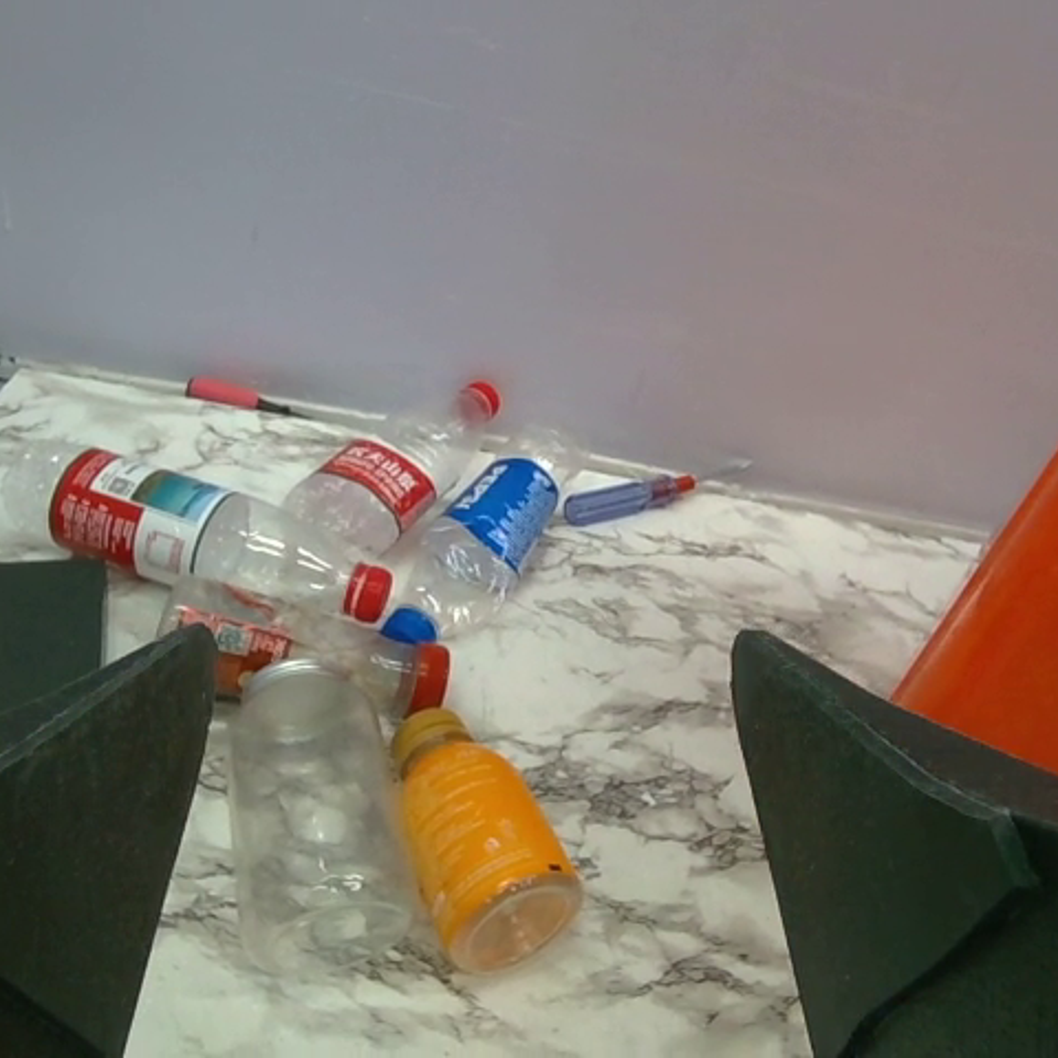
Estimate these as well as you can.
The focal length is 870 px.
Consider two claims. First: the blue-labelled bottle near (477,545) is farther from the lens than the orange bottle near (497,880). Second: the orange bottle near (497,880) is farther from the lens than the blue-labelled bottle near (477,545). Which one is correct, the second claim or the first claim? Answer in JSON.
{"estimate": "the first claim"}
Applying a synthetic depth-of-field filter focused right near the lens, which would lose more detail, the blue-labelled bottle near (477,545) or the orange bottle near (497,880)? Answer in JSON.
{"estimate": "the blue-labelled bottle"}
